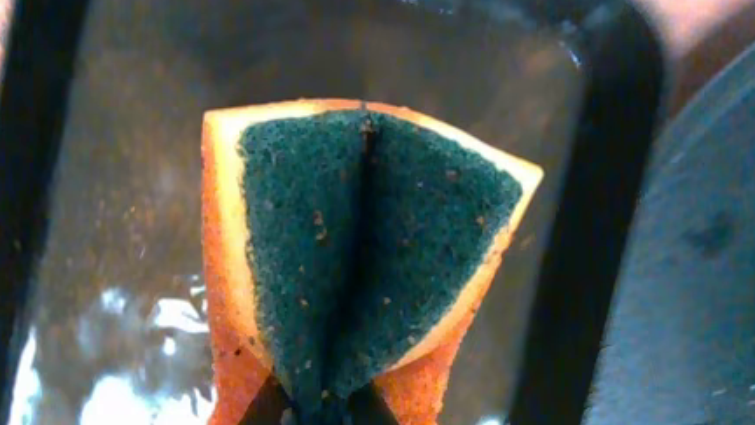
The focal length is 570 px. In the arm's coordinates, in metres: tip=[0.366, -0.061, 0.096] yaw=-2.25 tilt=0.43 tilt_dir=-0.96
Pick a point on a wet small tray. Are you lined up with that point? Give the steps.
Wet small tray: at (16, 233)
Spot straight below the gripper: (311, 399)
Gap right in the image ≈ -0.081 m
Gap up in the image ≈ 0.019 m
Image right, in the arm's axes = (cos(yaw), sin(yaw)) = (cos(-2.25), sin(-2.25)) = (-0.628, -0.778)
Image up, in the arm's axes = (-sin(yaw), cos(yaw)) = (0.778, -0.628)
Move = gap right × image right + gap up × image up = -0.081 × (-0.628, -0.778) + 0.019 × (0.778, -0.628) = (0.066, 0.051) m
Goal = tip + move = (0.366, -0.061) + (0.066, 0.051) = (0.432, -0.010) m
Length of the move = √(0.066² + 0.051²) = 0.083 m
Lined up (within 0.02 m)? 0.083 ≥ 0.02, so no
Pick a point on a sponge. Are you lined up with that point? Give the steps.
Sponge: at (355, 249)
Spot straight below the gripper: (311, 399)
Gap right in the image ≈ 0.006 m
Gap up in the image ≈ 0.026 m
Image right, in the arm's axes = (cos(yaw), sin(yaw)) = (cos(-2.25), sin(-2.25)) = (-0.628, -0.778)
Image up, in the arm's axes = (-sin(yaw), cos(yaw)) = (0.778, -0.628)
Move = gap right × image right + gap up × image up = 0.006 × (-0.628, -0.778) + 0.026 × (0.778, -0.628) = (0.016, -0.021) m
Goal = tip + move = (0.366, -0.061) + (0.016, -0.021) = (0.382, -0.082) m
Length of the move = √(0.016² + (-0.021)²) = 0.026 m
Lined up (within 0.02 m)? 0.026 ≥ 0.02, so no
